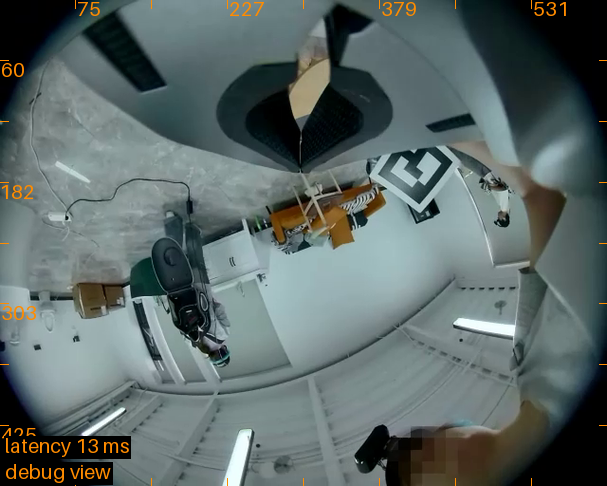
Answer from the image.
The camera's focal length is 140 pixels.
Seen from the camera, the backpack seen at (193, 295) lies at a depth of 1.04 m.
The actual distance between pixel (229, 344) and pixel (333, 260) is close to 2.42 m.
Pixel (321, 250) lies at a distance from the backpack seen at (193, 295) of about 1.89 m.
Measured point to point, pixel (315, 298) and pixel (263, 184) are 1.86 m apart.
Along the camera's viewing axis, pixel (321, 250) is 2.39 m out.
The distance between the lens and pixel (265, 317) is 2.19 m.
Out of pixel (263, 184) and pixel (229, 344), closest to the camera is pixel (263, 184).
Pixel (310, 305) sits 2.22 m from the camera.
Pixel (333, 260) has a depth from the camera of 2.37 m.
